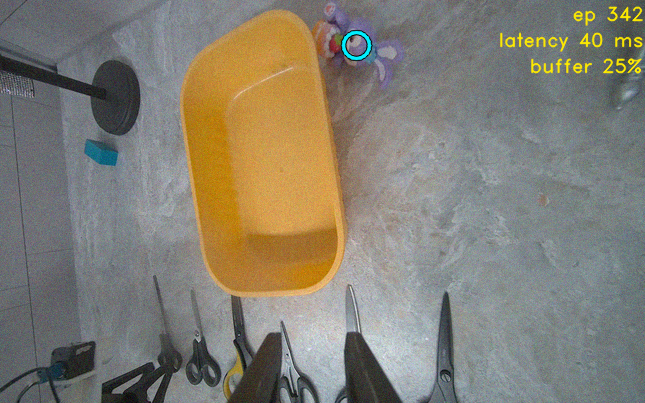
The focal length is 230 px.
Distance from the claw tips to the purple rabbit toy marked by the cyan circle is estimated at 23.6 centimeters.
